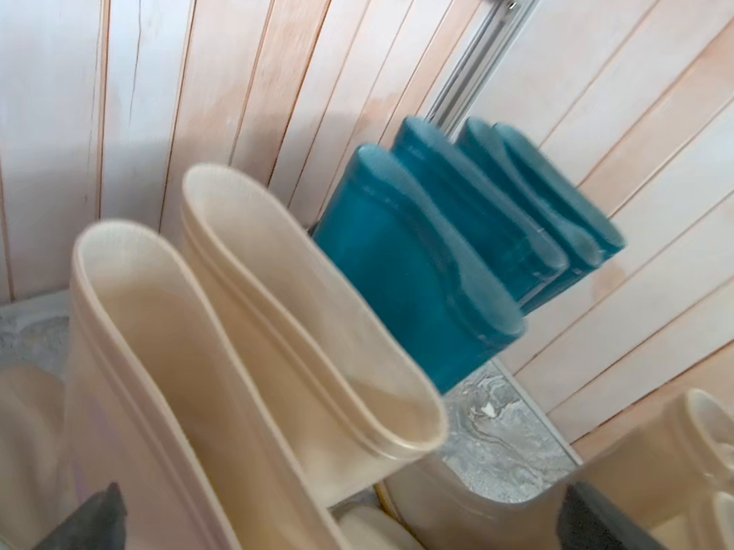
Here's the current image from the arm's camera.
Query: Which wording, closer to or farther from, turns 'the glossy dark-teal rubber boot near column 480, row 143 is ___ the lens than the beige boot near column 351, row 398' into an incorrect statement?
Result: closer to
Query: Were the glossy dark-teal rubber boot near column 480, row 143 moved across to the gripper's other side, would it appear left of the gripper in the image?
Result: yes
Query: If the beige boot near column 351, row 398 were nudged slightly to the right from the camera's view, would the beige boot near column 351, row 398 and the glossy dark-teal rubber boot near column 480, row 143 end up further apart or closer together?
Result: closer together
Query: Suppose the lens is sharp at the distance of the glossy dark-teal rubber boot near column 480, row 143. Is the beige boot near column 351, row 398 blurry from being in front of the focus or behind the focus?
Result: in front of the focus
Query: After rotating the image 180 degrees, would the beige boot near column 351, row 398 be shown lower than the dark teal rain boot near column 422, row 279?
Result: no
